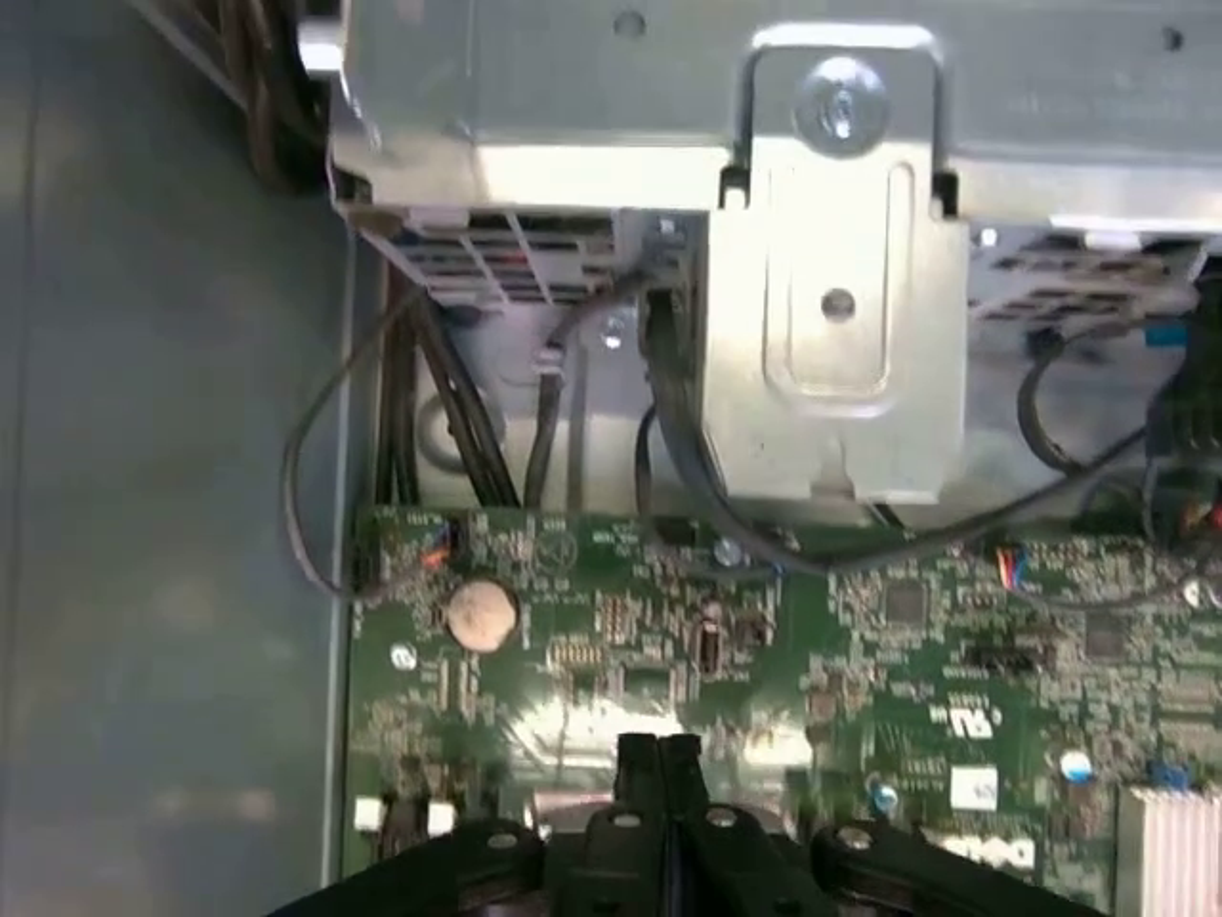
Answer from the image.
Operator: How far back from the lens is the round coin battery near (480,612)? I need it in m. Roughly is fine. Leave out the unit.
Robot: 0.22
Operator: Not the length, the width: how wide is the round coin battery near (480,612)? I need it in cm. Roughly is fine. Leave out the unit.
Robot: 2
